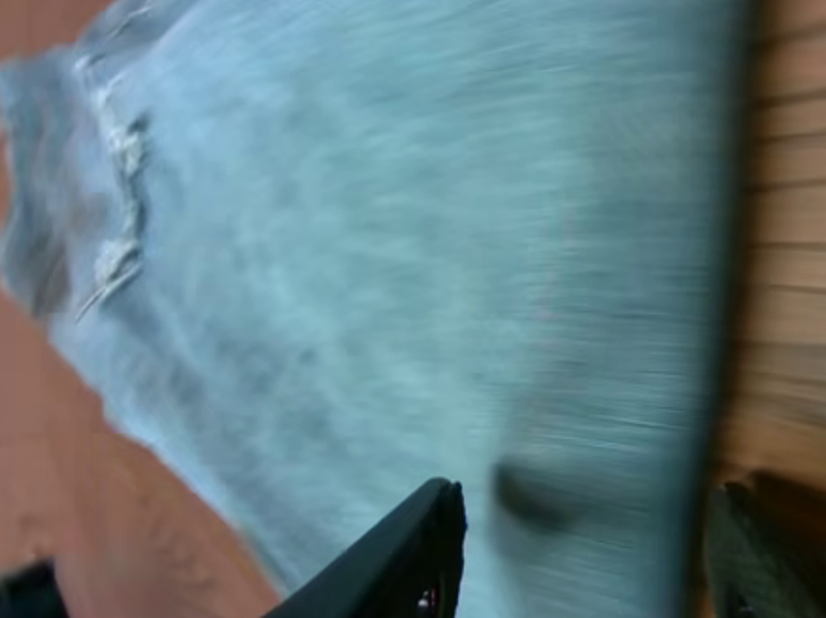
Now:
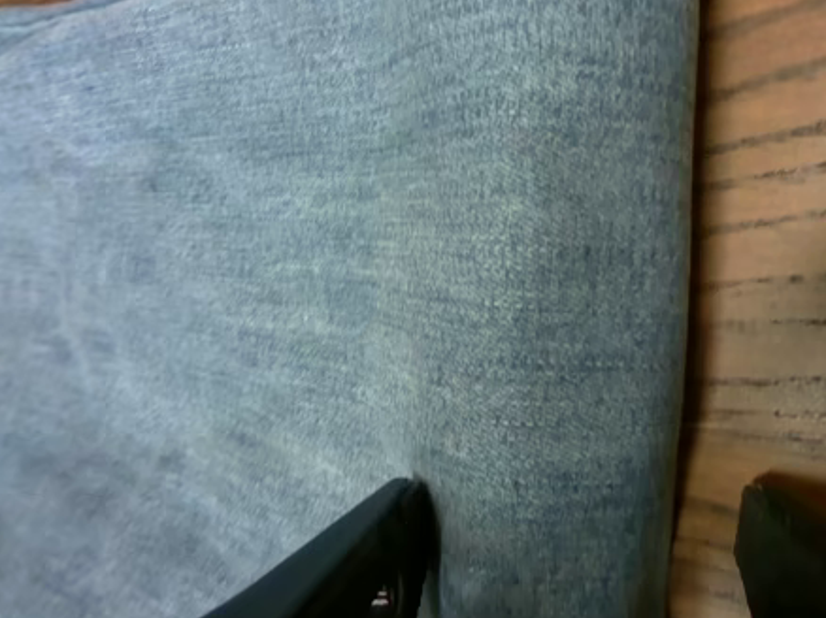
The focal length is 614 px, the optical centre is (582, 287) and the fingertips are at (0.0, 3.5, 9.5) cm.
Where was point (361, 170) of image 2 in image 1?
[443, 114]
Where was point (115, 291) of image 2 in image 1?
[273, 211]
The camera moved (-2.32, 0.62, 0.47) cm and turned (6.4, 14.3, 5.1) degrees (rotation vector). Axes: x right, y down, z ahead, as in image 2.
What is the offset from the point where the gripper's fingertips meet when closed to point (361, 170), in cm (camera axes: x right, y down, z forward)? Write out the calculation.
Same point in image 1: (443, 114)
Lens distortion: small
With the camera's turn undone = (443, 114) rotated by (-6.4, -14.3, -5.1) degrees = (261, 194)
Parallax in x = 261 - 361 = -100 px
Pixels from centre = 261 - 582 = -321 px
Depth = (focal length · move right - pixels from centre · move ahead) / parallax = (614 · (-2.32) - (-321) · 0.47) / (-100) = (-1424.48 - (-150.87)) / (-100) = -1273.61 / (-100) = 12.7 cm
Right of the camera = (x - centre x) · depth / focal length = (361 - 582) · 12.7 / 614 = -4.6 cm
Down from the camera = (y - centre y) · depth / focal length = (170 - 287) · 12.7 / 614 = -2.4 cm
From the fingertips = (right, down, depth) - fingertips = (-4.6, -2.4, 12.7) - (0.0, 3.5, 9.5) = (-4.6, -5.9, 3.2) cm
Between the fingers? no
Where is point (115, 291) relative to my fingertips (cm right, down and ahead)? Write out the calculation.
Same point in image 1: (273, 211)
Lens distortion: small
With the camera's turn undone = (273, 211) rotated by (-6.4, -14.3, -5.1) degrees = (47, 313)
Parallax in x = 47 - 115 = -68 px
Pixels from centre = 47 - 582 = -535 px
Depth = (focal length · move right - pixels from centre · move ahead) / parallax = (614 · (-2.32) - (-535) · 0.47) / (-68) = (-1424.48 - (-251.45)) / (-68) = -1173.03 / (-68) = 17.3 cm
Right of the camera ≈ -13.4 cm
Down from the camera ≈ 0.1 cm
From the fingertips = (right, down, depth) - fingertips = (-13.4, 0.1, 17.3) - (0.0, 3.5, 9.5) = (-13.4, -3.4, 7.8) cm
Between the fingers? no
